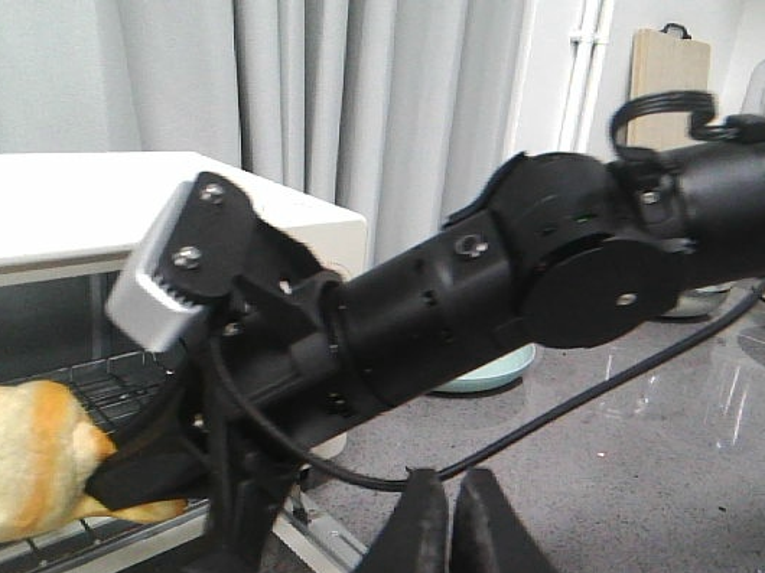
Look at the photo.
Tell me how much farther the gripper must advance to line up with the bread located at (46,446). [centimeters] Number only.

16.1

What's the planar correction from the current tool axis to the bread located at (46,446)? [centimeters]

left: 16.4, down: 8.0

